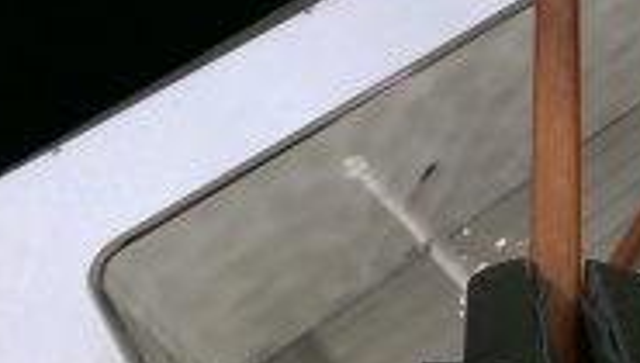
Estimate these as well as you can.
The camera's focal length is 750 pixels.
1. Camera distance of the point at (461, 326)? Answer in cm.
About 23.7 cm
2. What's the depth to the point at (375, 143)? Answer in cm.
About 22.4 cm
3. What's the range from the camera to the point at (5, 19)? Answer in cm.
About 36.8 cm
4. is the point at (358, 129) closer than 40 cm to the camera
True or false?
True
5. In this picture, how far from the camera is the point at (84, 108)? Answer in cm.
About 39.1 cm
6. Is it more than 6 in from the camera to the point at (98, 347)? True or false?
True
